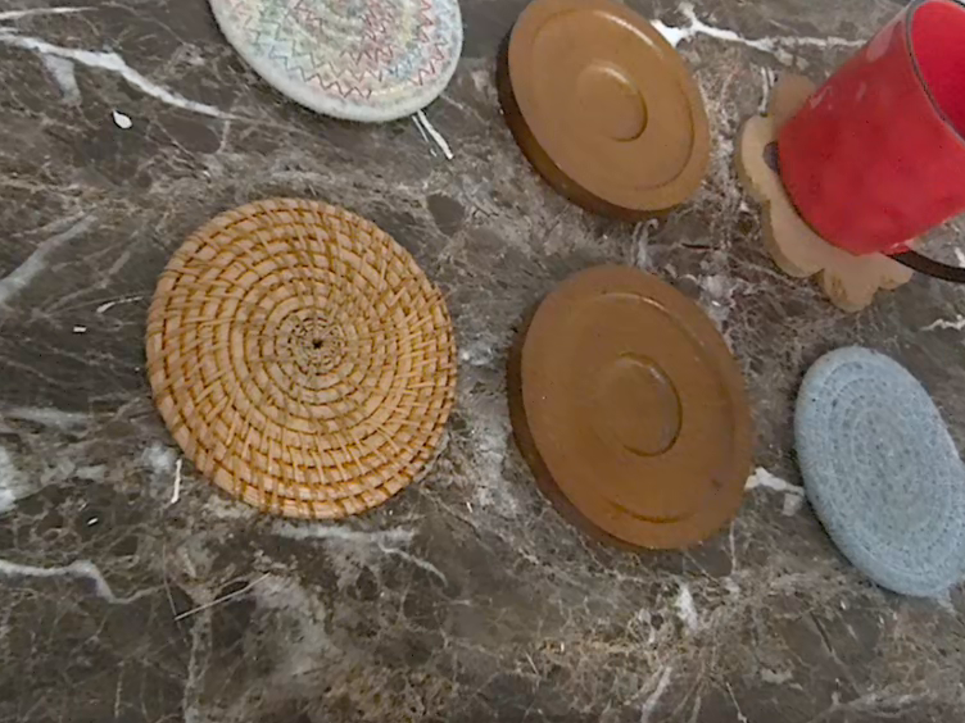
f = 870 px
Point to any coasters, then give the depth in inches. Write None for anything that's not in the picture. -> 303,357, 11.5 inches
